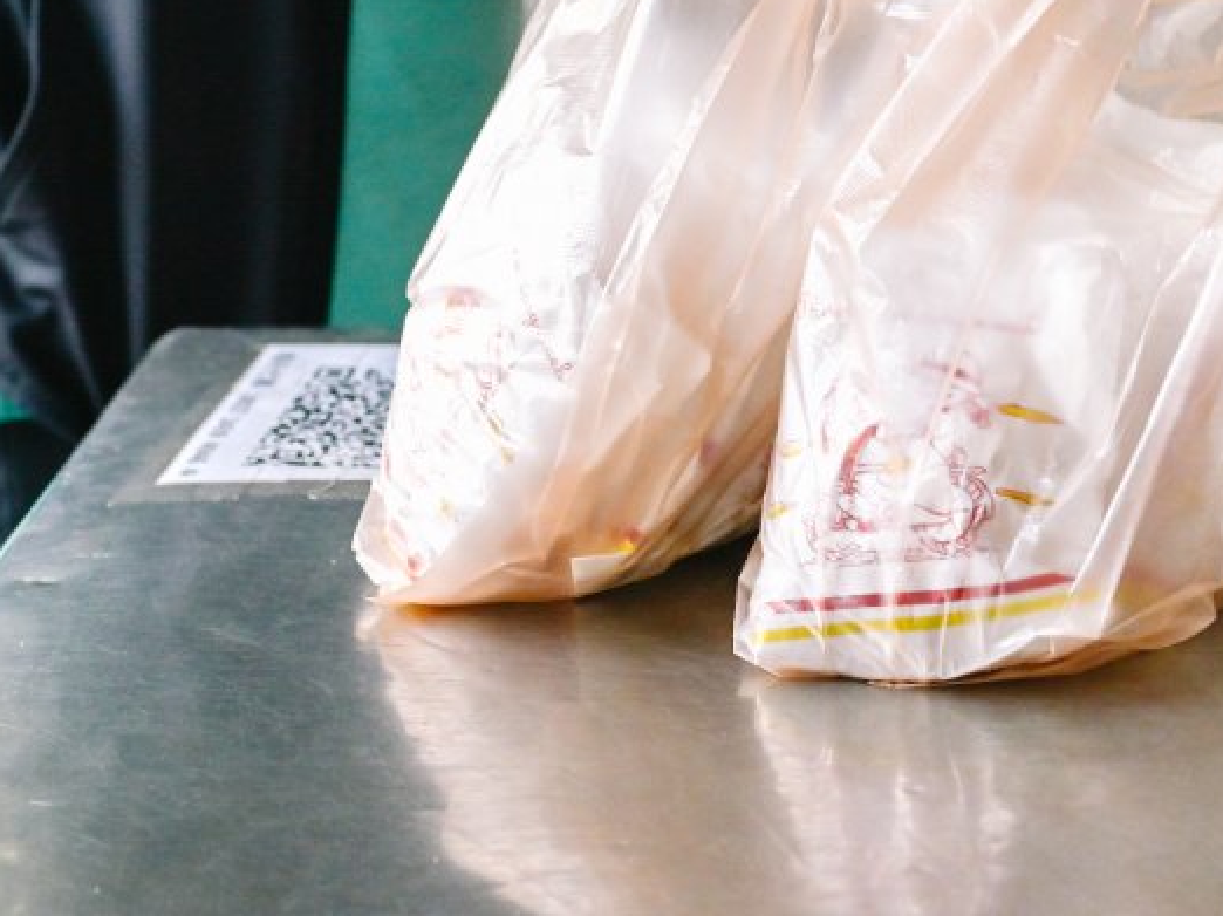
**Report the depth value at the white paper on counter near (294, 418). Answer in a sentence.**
From the viewpoint of this photo, the white paper on counter near (294, 418) is 152 cm away.

